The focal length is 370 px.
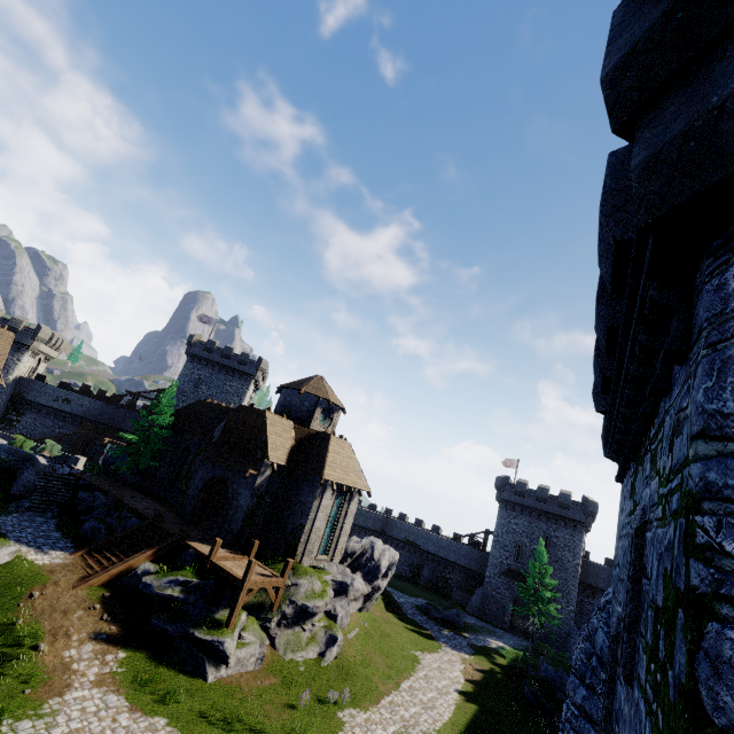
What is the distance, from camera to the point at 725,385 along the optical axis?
106 inches

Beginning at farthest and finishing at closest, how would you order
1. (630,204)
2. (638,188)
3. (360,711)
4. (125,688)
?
(360,711) > (125,688) > (630,204) > (638,188)

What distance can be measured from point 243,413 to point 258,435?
8.98 ft

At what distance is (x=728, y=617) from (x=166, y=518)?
29549 millimetres

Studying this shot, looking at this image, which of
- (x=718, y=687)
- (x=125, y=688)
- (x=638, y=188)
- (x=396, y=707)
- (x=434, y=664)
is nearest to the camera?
(x=718, y=687)

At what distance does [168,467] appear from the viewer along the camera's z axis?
111 feet

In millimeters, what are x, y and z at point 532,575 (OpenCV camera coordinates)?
(16722, 21004, 37031)

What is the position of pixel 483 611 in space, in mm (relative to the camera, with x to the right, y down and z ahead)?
(14204, 29877, 44781)

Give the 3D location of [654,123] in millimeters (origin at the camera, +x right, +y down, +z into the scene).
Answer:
(2686, -2279, 3432)

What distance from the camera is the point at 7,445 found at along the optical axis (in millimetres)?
28875

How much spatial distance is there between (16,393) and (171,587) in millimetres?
46503

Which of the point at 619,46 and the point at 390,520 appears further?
the point at 390,520

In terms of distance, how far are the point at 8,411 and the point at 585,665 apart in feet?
211

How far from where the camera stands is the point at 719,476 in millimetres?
2533

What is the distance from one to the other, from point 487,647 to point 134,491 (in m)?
34.4

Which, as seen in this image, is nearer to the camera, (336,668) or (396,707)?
(396,707)

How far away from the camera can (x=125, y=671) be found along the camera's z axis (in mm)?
15688

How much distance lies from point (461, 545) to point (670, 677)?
55.5 meters

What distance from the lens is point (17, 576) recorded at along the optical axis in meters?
17.3

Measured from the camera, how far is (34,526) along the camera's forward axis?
22.2 meters

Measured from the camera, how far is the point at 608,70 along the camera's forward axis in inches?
156

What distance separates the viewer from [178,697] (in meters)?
15.3
